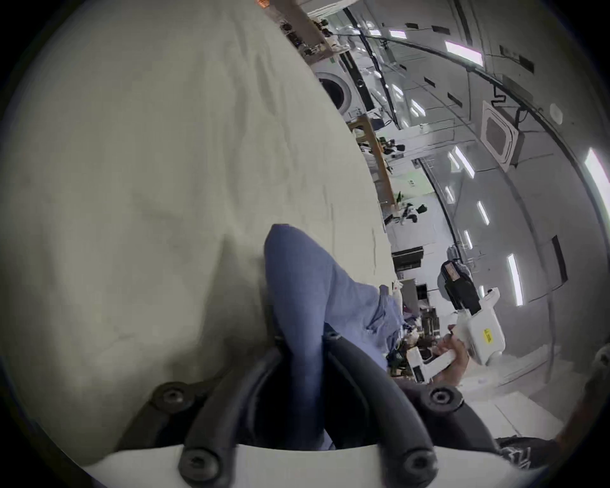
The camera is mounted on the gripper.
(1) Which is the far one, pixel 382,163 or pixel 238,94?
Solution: pixel 382,163
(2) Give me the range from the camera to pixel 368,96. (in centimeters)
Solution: 110.4 centimetres
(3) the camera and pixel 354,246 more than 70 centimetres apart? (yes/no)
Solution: no
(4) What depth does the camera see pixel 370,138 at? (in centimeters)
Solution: 153.0 centimetres
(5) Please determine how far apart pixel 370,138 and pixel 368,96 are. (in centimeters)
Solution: 47.7 centimetres
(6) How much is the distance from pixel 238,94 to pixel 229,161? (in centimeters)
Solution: 7.8 centimetres
